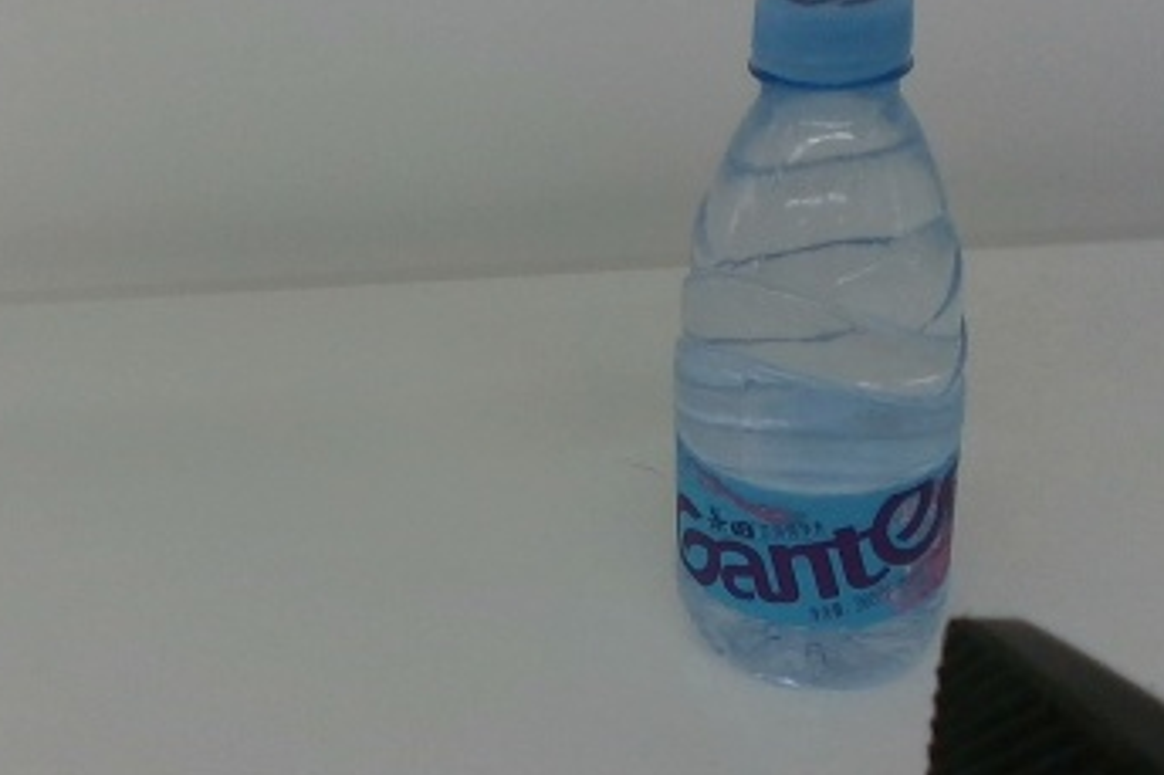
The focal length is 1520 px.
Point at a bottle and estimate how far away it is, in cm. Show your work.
Location: (823, 346)
Edges: (685, 331), (966, 331)
Size in pixels = 966 - 685 = 281 px
True size ≈ 5.9 cm
Distance from the camera = focal length · true size / size in pixels = 1520 · 5.9 / 281 = 31.9 cm
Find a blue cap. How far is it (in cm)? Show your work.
Location: (837, 21)
Edges: (756, 30), (911, 30)
Size in pixels = 911 - 756 = 155 px
True size ≈ 3.0 cm
Distance from the camera = focal length · true size / size in pixels = 1520 · 3.0 / 155 = 29.4 cm
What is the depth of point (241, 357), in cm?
56.7
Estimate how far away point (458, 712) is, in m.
0.387
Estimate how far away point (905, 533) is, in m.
0.335
